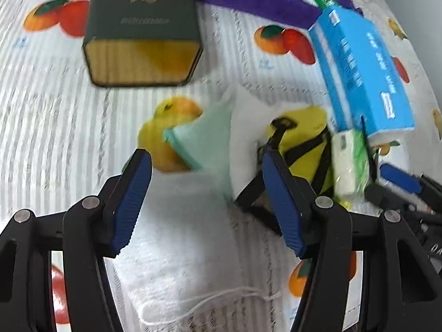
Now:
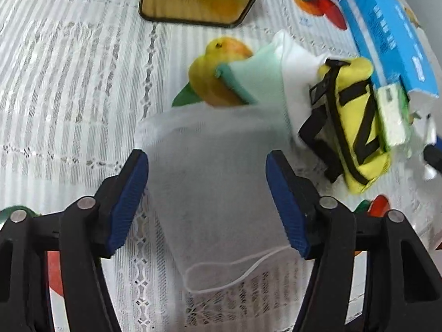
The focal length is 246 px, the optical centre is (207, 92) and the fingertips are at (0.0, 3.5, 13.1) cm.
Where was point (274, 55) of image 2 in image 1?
[223, 113]
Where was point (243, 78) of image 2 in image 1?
[187, 143]
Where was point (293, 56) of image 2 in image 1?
[244, 112]
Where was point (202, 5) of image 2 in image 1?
[152, 67]
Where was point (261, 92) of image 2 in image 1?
[205, 155]
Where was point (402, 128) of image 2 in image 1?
[352, 177]
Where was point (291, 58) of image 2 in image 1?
[241, 114]
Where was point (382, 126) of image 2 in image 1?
[334, 176]
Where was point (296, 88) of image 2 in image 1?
[242, 149]
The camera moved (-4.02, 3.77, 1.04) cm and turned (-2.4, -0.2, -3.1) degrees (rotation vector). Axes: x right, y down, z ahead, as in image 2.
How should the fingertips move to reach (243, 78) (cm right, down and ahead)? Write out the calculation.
Match in image 1: (187, 143)
Lens distortion: small
Corrected for the turn = (187, 143) rotated by (2.4, 0.2, 3.1) degrees = (186, 131)
Shift in x = 186 − 243 = -57 px
Pixels from centre = 186 − 207 = -21 px
Depth = (focal length × move right − pixels from centre × move ahead) ÷ shift = (246 × (-4.02) − (-21) × 1.04) ÷ (-57) = (-988.92 − (-21.84)) ÷ (-57) = -967.08 ÷ (-57) = 17.0 cm
Right of the camera = (x − centre x) × depth ÷ focal length = (243 − 207) × 17.0 ÷ 246 = 2.5 cm
Down from the camera = (y − centre y) × depth ÷ focal length = (78 − 92) × 17.0 ÷ 246 = -1.0 cm
Offset = (right, down, depth) − fingertips = (2.5, -1.0, 17.0) − (0.0, 3.5, 13.1) = (2.5, -4.5, 3.9) cm
Between the fingers? no
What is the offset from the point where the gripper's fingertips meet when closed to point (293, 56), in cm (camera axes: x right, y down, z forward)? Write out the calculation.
Match in image 1: (244, 112)
Lens distortion: too large to triangulate
Depth by eye ≈ 19.3 cm
Right of the camera ≈ 7.2 cm
Down from the camera ≈ -3.0 cm
Offset = (right, down, depth) − fingertips = (7.2, -3.0, 19.3) − (0.0, 3.5, 13.1) = (7.2, -6.5, 6.2) cm
Between the fingers? no
